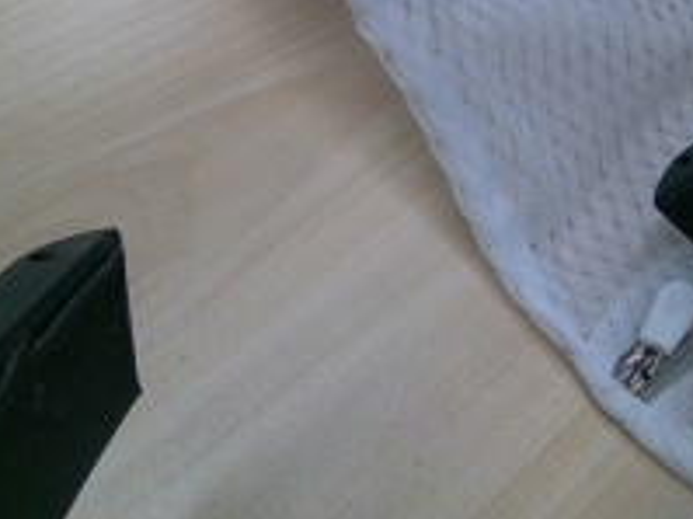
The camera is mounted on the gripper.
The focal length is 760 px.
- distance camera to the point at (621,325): 179 mm
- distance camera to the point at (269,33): 215 mm
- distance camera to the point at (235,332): 174 mm
